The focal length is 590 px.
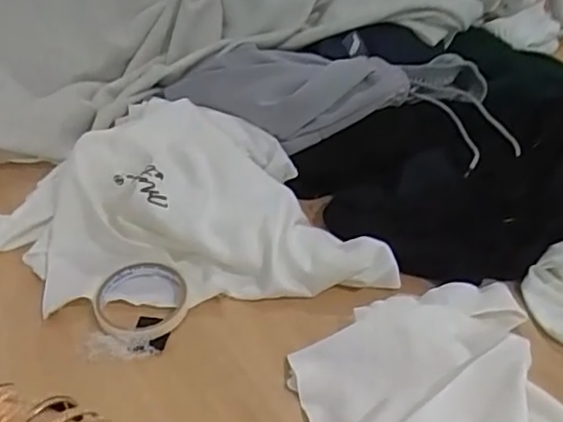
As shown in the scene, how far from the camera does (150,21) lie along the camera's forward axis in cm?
82.7

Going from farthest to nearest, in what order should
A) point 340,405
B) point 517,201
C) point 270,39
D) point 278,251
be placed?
1. point 270,39
2. point 517,201
3. point 278,251
4. point 340,405

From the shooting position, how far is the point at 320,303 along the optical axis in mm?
573

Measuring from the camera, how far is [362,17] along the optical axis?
75.2 centimetres

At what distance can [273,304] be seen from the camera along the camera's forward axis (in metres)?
0.569

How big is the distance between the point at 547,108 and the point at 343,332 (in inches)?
16.06

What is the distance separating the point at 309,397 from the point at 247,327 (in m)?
0.092

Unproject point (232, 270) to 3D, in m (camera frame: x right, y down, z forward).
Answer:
(-0.049, 0.059, 0.584)

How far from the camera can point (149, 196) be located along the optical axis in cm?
57.3

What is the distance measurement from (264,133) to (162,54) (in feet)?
0.768

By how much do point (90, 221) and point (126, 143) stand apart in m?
0.093

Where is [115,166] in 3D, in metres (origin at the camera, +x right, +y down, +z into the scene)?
(-0.171, -0.046, 0.602)

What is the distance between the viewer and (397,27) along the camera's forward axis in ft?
2.519

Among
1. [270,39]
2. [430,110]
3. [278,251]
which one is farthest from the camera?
[270,39]

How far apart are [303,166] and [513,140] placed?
0.251m

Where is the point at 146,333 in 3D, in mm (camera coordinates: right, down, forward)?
(-119, 108, 518)

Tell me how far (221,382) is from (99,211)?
0.220m

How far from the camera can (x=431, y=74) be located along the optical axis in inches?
28.43

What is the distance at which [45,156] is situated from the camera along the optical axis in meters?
0.711

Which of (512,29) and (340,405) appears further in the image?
(512,29)

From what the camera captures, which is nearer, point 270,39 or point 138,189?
point 138,189

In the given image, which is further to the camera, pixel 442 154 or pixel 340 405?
pixel 442 154

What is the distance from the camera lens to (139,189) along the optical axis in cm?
57.3
